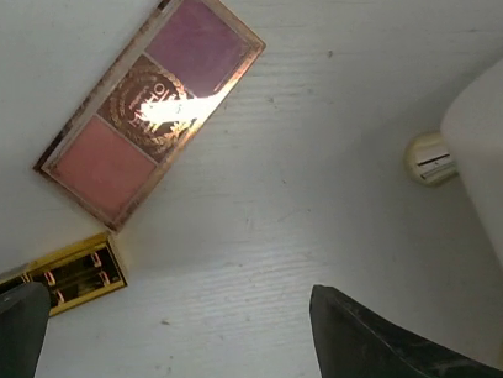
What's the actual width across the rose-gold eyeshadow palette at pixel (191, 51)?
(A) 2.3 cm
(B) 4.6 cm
(B)
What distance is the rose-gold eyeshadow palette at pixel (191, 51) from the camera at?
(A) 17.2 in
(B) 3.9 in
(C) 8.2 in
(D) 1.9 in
(C)
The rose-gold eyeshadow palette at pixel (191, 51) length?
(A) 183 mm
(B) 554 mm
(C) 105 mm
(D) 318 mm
(C)
